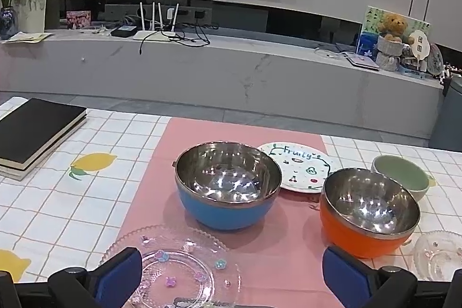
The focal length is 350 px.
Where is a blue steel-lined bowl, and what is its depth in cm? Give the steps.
Position in the image: (228, 184)
Edge pixels: (177, 186), (279, 186)
Span in pixels = 279 - 177 = 102 px
Physical span: about 12.2 cm
Distance from the camera = focal length * physical span / span in pixels = 350 * 12.2 / 102 = 41.9 cm
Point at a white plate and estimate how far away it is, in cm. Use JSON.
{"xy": [304, 165], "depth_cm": 57.9}
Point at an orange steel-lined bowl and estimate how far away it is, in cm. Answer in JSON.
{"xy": [369, 214], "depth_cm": 43.6}
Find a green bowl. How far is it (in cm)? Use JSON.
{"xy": [395, 167], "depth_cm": 53.8}
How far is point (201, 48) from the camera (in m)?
1.584
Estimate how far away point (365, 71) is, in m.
1.586
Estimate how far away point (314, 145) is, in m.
0.655
